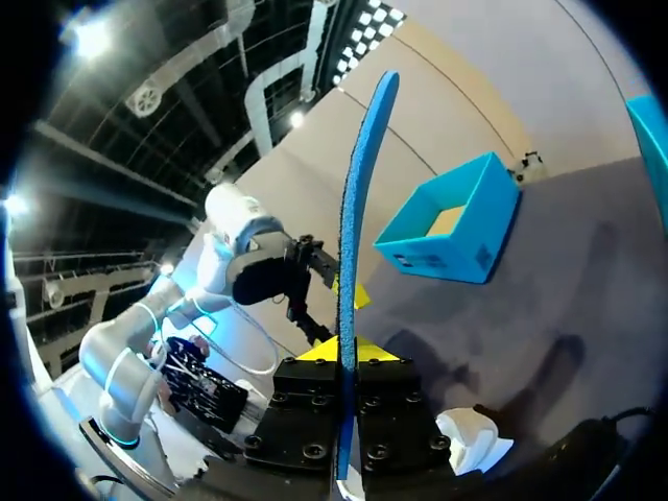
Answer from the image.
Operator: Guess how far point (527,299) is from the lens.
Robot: 27cm
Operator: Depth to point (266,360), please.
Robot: 174cm
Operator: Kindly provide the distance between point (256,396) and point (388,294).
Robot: 143cm
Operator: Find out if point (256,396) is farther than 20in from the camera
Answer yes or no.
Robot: yes
